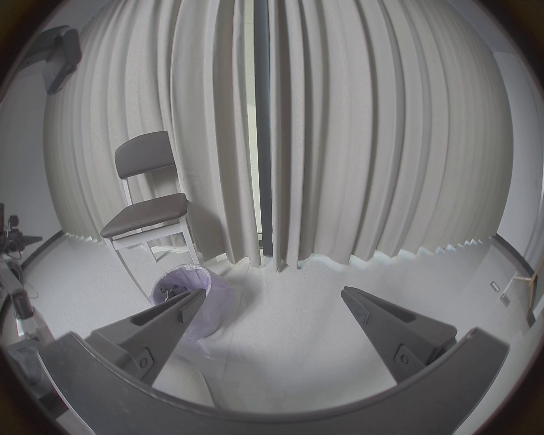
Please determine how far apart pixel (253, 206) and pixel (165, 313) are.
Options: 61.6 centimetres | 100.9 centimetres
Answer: 61.6 centimetres
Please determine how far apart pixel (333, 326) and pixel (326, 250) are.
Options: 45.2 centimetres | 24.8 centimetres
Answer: 45.2 centimetres
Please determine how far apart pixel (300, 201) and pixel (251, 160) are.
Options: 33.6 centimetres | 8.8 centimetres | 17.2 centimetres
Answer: 33.6 centimetres
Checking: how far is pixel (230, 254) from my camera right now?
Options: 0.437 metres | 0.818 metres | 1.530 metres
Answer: 0.818 metres
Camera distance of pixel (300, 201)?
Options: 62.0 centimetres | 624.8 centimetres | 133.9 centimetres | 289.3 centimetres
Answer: 62.0 centimetres
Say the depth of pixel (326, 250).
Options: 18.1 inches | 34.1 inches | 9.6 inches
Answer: 34.1 inches
